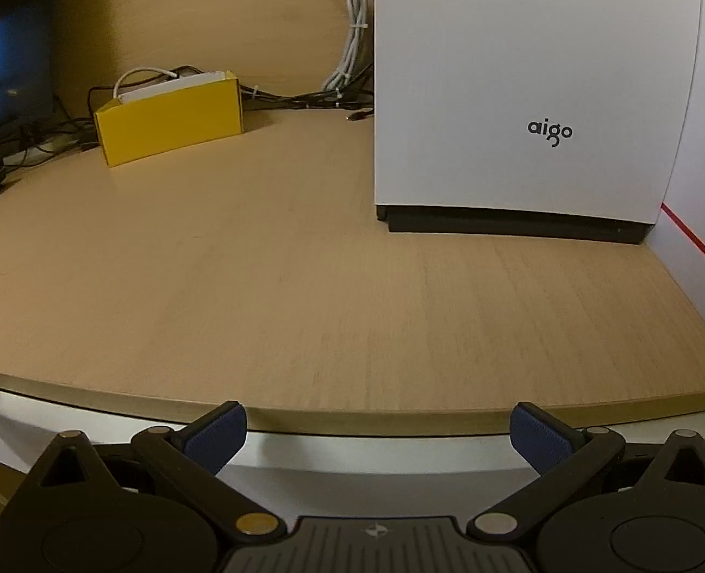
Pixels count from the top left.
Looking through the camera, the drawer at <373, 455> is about 15.0 cm away.
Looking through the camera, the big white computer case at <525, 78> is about 21.5 cm away.
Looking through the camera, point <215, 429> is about 10.2 cm away.
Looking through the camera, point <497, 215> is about 25.2 cm away.
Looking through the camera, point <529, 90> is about 22.0 cm away.
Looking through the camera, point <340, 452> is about 15.2 cm away.
